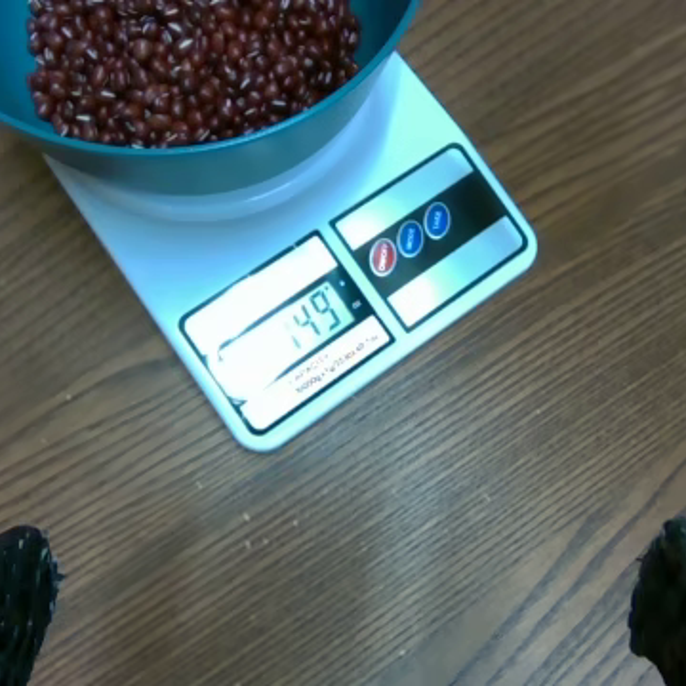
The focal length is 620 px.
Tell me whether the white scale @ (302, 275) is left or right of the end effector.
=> Left, I think.
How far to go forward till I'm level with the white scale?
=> 0.165 m.
